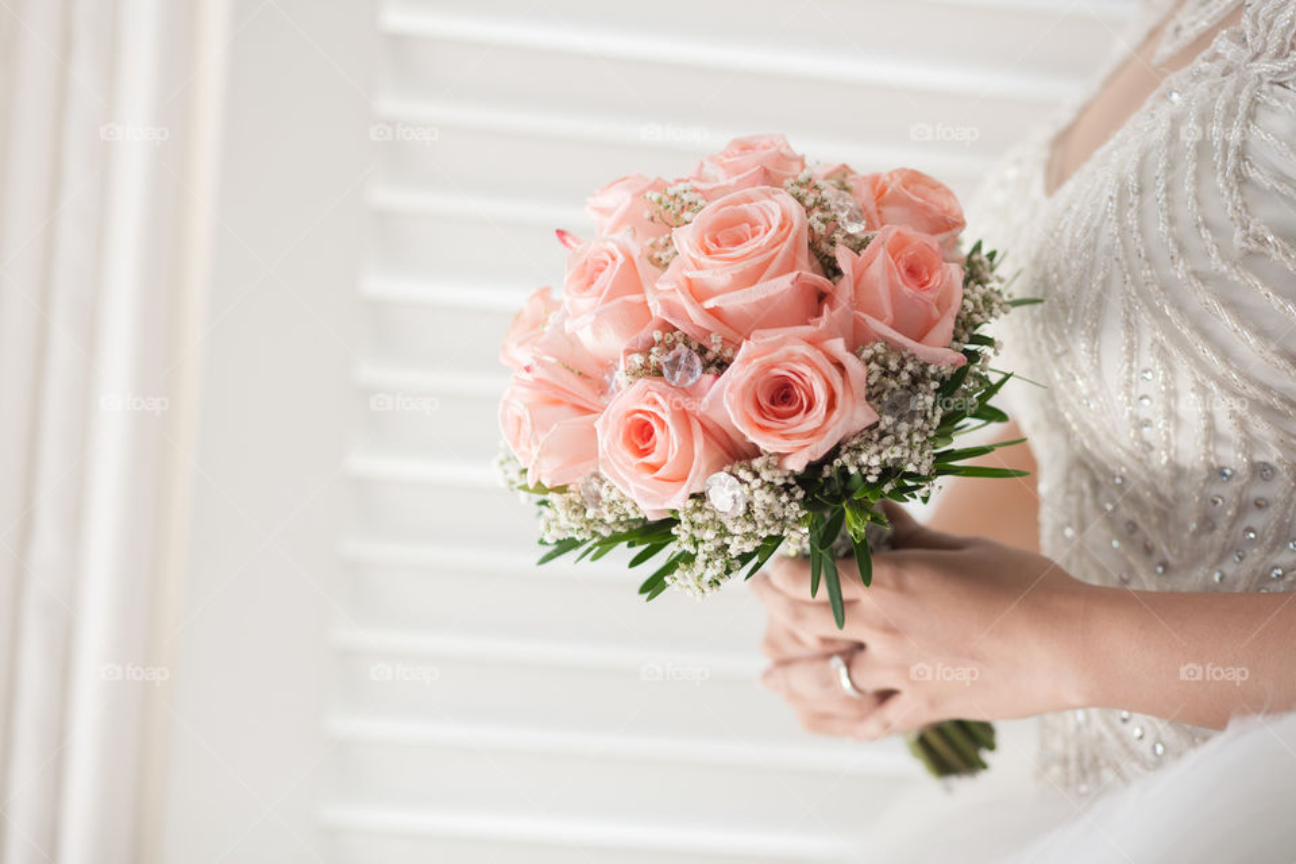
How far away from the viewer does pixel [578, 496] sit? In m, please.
0.505 metres
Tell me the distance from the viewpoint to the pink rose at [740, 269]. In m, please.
0.455 metres
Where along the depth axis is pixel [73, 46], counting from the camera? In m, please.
0.680 metres
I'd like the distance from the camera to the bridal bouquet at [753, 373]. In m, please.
0.446 metres
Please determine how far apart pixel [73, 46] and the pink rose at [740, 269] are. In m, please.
0.470 metres
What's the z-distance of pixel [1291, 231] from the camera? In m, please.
0.489 metres
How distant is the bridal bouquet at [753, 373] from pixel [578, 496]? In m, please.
0.106 metres
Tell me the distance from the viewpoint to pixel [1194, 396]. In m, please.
0.525 metres
